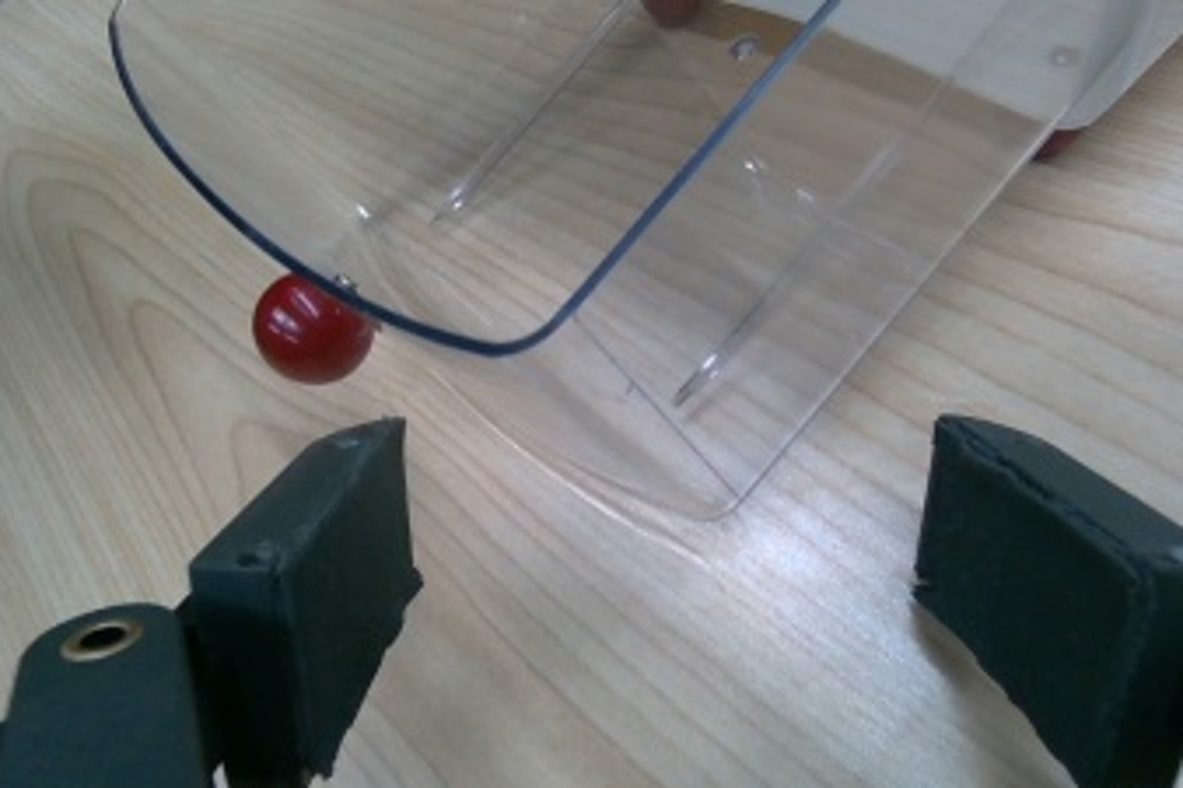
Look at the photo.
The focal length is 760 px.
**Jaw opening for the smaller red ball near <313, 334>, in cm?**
1.5

